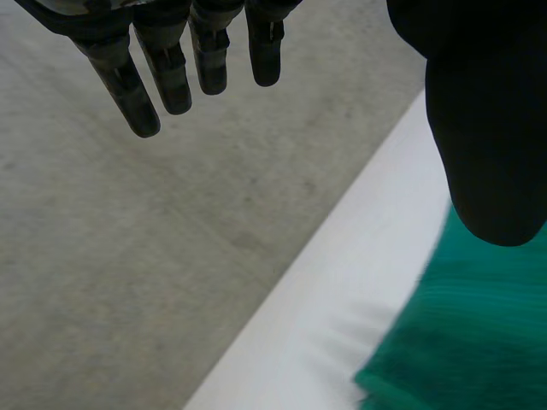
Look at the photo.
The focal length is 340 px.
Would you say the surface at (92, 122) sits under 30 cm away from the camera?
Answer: No.
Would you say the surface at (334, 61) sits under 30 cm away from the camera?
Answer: No.
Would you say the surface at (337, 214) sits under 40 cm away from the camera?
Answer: No.
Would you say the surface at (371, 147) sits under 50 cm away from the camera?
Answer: No.
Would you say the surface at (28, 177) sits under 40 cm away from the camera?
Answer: No.
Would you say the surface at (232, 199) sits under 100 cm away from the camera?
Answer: Yes.
